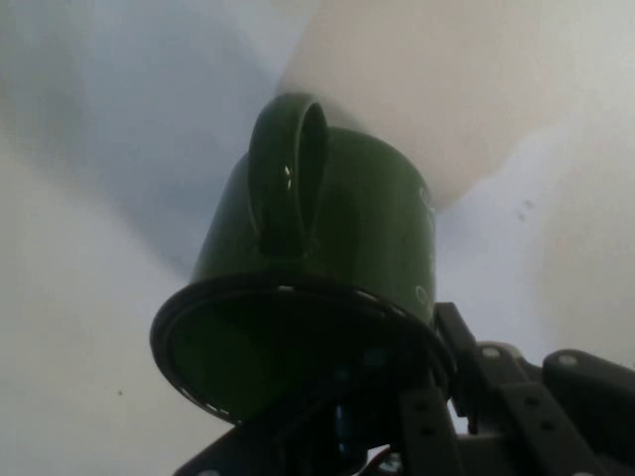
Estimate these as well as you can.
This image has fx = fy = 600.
Could you tell me how far apart pixel (28, 68) and pixel (137, 19) really are? Reply in plain English.
Answer: 2.0 inches or so.
distance camera pixel (18, 300)
Reply in plain English.
Answer: Depth: 11.7 inches.
Find the distance between pixel (182, 246) and the camera. Reply in plain English.
Answer: Roughly 10.7 inches from the viewpoint.
How far back from the lens is pixel (114, 48)? Reply in plain English.
Answer: Maybe 9.2 inches.
What's the camera depth reading for pixel (28, 68)? Reply in plain English.
Answer: Around 9.5 inches.
